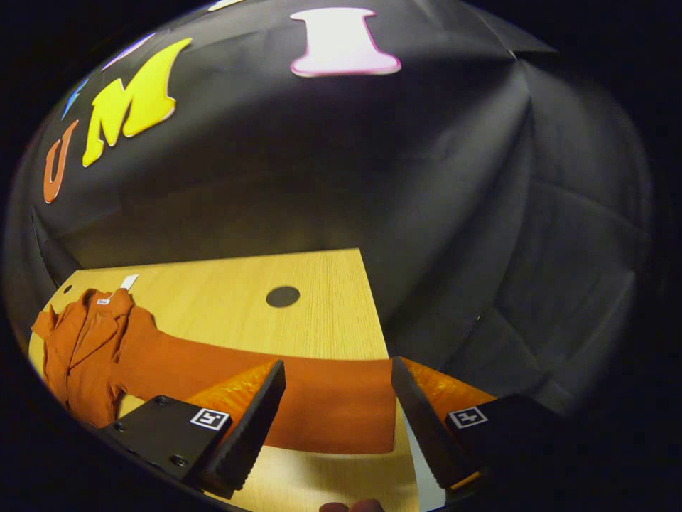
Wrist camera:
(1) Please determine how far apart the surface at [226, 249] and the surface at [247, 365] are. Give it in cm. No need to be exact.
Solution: 32 cm
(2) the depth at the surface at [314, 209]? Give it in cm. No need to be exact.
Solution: 42 cm
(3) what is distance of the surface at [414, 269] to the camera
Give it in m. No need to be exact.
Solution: 0.50 m
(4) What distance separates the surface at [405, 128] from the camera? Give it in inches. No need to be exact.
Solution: 13 in
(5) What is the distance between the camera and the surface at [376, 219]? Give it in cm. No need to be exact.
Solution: 44 cm
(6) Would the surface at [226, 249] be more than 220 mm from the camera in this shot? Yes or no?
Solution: Yes
